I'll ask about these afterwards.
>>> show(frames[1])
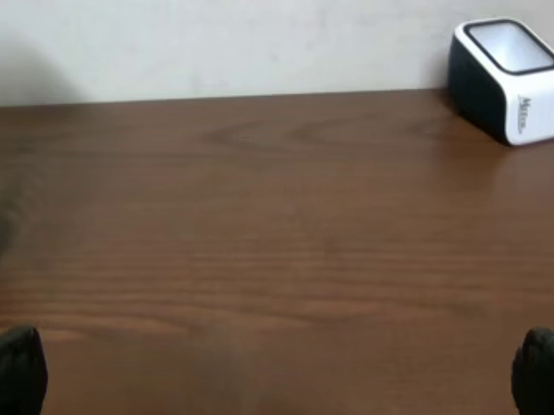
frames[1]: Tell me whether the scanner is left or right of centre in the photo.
right

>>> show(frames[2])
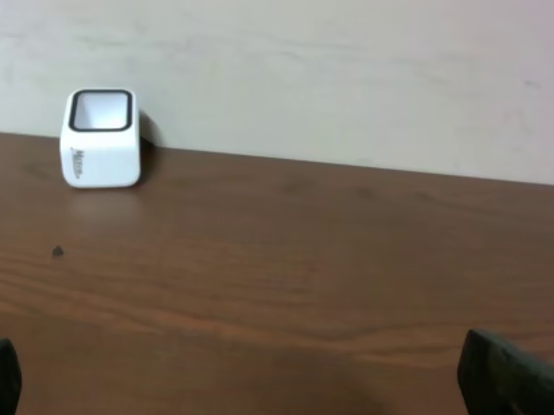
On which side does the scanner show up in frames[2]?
left

